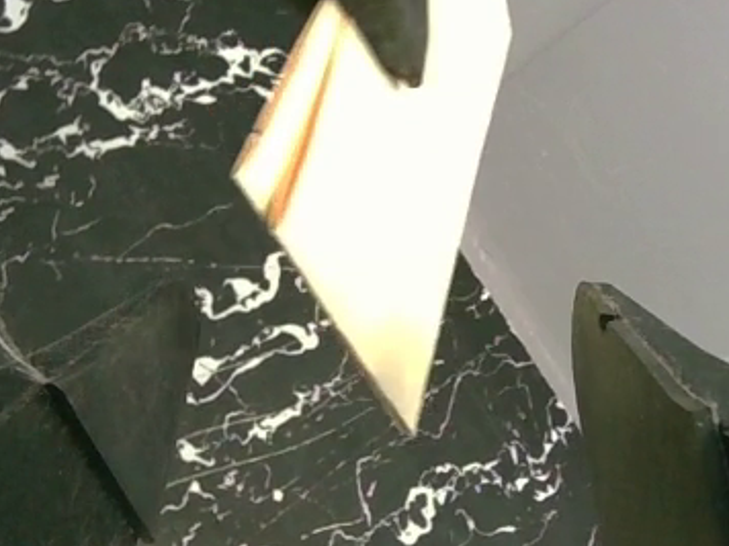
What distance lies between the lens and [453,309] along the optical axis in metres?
0.654

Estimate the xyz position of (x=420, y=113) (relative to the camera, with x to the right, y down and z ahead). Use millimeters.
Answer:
(11, -30, 162)

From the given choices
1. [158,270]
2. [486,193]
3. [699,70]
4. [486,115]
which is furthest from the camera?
[486,193]

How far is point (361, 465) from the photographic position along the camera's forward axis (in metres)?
0.543

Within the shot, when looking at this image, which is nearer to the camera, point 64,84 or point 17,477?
point 17,477

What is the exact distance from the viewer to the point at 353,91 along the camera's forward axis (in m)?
0.139

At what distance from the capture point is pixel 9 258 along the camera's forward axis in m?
0.467

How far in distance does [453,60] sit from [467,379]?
47.3 cm

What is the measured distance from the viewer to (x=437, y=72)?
16.9 cm

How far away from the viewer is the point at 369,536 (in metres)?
0.524

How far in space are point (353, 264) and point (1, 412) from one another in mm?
62

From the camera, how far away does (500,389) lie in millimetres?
647

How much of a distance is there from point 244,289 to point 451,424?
0.168 meters

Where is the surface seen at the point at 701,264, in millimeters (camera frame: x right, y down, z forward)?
(234, -6, 603)

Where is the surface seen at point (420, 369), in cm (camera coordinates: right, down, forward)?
(1.1, 1.7, 16.5)

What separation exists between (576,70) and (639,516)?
551mm

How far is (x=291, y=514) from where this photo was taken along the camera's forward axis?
0.500 metres

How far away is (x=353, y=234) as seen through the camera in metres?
0.141

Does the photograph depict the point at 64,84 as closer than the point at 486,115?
No

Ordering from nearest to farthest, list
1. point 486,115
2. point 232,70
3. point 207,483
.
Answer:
point 486,115 → point 207,483 → point 232,70

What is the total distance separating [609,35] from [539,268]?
18.5 centimetres

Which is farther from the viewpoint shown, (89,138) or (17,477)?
(89,138)

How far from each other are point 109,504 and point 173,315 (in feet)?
0.114
